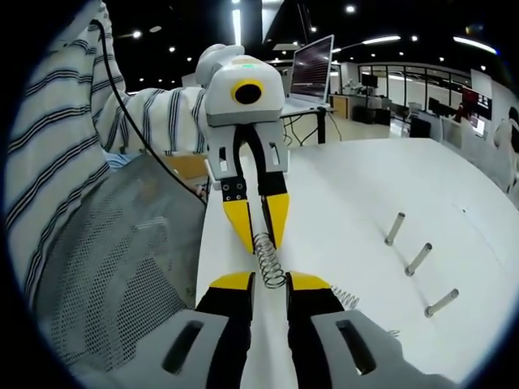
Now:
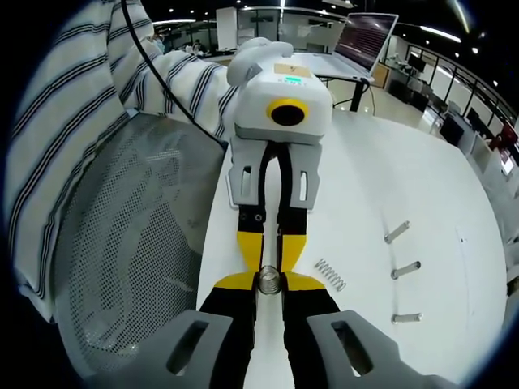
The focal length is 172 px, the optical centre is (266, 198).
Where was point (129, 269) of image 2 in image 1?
[118, 317]
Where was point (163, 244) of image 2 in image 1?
[153, 296]
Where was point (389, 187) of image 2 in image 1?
[373, 194]
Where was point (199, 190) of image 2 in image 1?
[185, 243]
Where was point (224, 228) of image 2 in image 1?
[214, 275]
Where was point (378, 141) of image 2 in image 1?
[350, 159]
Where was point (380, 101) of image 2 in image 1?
[346, 129]
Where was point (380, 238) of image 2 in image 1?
[380, 242]
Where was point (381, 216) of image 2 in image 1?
[373, 222]
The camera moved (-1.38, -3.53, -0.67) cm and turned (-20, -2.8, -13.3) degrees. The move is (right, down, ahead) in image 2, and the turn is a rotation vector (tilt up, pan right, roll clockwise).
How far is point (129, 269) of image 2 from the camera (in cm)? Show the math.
Match in image 1: (118, 317)
Lens distortion: too large to triangulate
Depth: about 14.4 cm
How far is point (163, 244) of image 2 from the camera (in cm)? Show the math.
Match in image 1: (153, 296)
Lens distortion: too large to triangulate
Depth: about 20.6 cm
